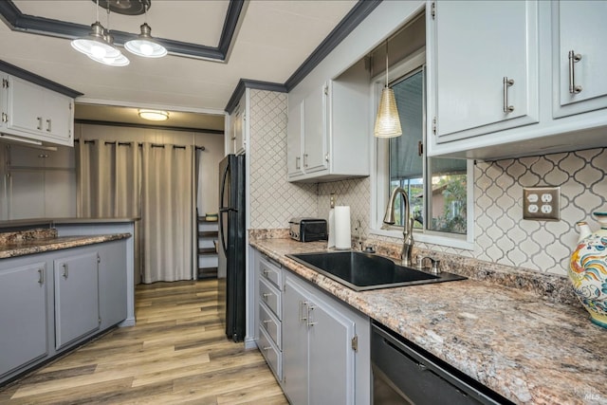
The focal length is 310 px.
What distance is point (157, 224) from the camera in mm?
4660

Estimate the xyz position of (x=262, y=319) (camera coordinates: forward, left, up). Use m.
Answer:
(2.37, 0.31, -0.89)

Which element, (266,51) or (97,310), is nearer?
(266,51)

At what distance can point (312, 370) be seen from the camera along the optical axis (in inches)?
57.0

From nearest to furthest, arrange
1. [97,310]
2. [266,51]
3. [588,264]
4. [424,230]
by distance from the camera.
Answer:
1. [588,264]
2. [424,230]
3. [266,51]
4. [97,310]

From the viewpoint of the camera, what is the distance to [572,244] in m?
1.04

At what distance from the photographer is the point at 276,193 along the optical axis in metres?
2.86

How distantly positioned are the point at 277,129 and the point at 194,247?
2777 millimetres

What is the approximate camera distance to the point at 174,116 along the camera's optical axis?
4.24 m

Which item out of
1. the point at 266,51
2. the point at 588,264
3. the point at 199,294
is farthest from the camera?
the point at 199,294

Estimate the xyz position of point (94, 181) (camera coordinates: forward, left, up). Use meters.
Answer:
(4.41, 2.97, 0.30)

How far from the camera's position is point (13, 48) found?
7.25 ft

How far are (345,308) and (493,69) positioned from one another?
939mm

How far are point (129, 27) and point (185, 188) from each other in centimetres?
302

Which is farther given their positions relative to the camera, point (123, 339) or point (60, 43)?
point (123, 339)

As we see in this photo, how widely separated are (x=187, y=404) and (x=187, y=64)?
2.37 meters

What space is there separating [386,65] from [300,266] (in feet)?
4.72

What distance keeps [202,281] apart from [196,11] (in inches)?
153

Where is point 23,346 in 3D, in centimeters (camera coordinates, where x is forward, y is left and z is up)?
(209, 189, -97)

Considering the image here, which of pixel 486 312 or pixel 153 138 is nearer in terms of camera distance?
pixel 486 312

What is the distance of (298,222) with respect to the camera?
2551mm

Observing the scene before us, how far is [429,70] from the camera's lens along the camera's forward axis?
3.98 ft

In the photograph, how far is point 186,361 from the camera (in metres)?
2.36
